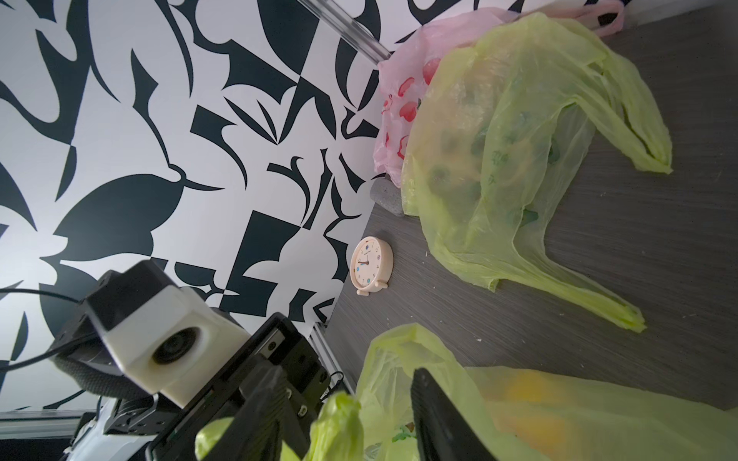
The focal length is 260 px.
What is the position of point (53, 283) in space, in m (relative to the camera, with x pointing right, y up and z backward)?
(-0.592, -0.093, -0.506)

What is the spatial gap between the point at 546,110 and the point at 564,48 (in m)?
0.07

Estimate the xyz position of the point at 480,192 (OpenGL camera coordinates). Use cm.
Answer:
(21.4, 6.4, -44.0)

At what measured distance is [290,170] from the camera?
667 millimetres

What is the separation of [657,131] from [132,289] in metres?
0.46

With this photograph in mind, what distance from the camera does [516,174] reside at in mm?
396

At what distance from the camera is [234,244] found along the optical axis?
0.65 m

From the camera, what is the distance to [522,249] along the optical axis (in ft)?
1.21

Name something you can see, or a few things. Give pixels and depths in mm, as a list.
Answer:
- cream round alarm clock (369, 263): 616 mm

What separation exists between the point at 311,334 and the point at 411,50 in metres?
0.75

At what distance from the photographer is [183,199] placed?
22.54 inches

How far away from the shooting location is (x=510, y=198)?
0.39m

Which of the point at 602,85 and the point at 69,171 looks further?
the point at 69,171

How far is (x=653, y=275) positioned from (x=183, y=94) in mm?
772

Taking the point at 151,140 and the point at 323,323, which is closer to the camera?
the point at 151,140

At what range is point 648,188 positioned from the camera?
0.933ft

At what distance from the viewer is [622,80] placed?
29.5cm

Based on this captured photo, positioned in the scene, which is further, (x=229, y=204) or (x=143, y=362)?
(x=229, y=204)
